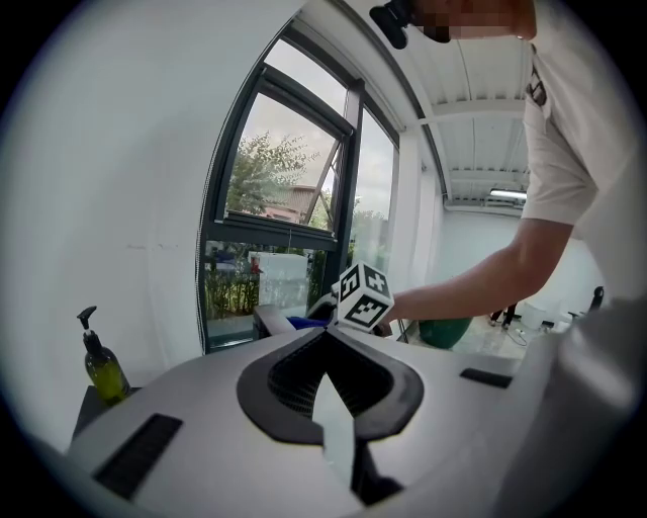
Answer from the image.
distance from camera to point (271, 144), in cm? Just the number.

67.2

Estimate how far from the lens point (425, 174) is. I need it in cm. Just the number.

216.0

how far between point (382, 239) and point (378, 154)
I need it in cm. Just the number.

98.3

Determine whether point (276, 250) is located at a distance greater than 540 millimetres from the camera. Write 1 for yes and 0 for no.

1

